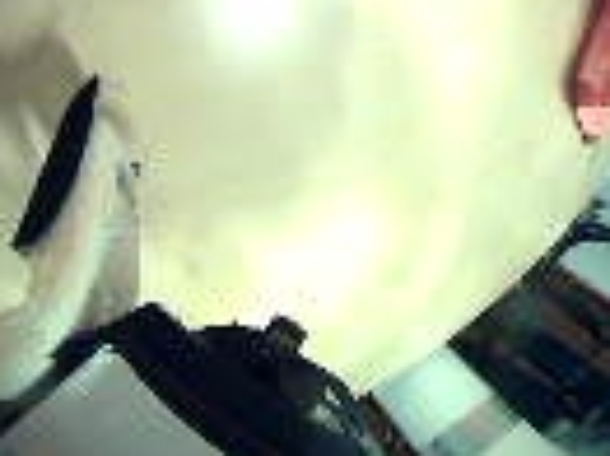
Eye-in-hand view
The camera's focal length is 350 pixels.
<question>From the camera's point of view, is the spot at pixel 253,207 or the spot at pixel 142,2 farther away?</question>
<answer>the spot at pixel 253,207</answer>
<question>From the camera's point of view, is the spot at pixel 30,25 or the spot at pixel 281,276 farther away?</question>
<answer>the spot at pixel 281,276</answer>
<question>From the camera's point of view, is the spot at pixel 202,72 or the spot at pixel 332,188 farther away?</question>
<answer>the spot at pixel 332,188</answer>
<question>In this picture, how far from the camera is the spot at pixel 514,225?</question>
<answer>about 27 centimeters</answer>
